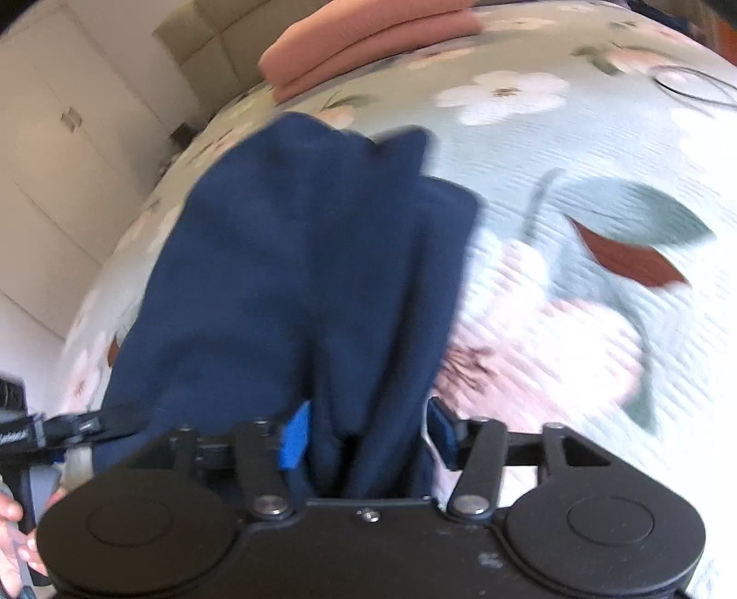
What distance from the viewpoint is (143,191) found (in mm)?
1547

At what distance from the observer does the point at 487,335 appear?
0.657 ft

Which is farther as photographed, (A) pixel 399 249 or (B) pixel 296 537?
(A) pixel 399 249

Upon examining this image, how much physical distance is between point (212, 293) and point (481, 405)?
15.7cm

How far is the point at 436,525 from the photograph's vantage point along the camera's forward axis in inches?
2.07

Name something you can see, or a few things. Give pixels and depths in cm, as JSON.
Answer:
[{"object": "folded pink blanket", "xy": [368, 42], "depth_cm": 65.1}, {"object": "bedspread", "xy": [576, 285], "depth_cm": 19.0}]

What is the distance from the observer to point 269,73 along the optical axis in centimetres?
72.9

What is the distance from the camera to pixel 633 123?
0.802ft

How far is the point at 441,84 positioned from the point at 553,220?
15.08 inches

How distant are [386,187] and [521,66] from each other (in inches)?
18.50

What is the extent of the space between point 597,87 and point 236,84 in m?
1.475

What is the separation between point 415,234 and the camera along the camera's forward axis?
0.165 m

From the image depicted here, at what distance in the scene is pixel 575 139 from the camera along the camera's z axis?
26.3cm

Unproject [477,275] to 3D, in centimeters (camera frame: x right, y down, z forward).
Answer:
(7.2, -3.2, 22.7)

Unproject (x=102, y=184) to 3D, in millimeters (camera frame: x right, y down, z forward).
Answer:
(-1428, -726, 1291)

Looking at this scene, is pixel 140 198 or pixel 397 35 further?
pixel 140 198

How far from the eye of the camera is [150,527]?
4.3 centimetres

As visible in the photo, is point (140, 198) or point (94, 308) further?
point (140, 198)
